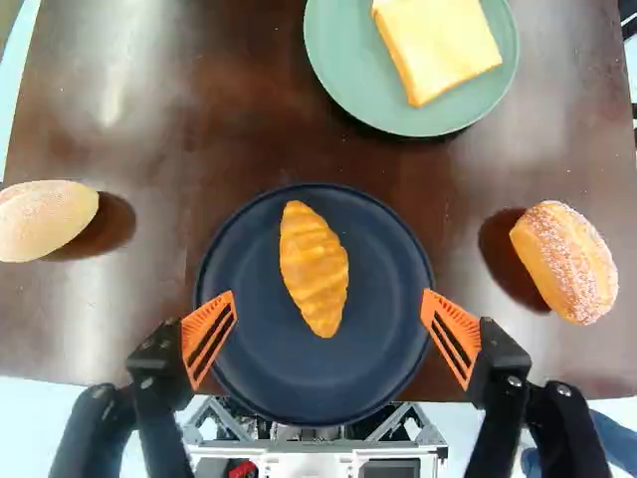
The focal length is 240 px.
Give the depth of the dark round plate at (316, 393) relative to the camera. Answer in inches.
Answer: 10
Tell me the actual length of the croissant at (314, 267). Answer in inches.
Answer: 5
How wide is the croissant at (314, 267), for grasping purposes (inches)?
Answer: 3
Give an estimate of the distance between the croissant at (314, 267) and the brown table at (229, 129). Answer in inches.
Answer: 8
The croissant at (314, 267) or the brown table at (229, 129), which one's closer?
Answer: croissant
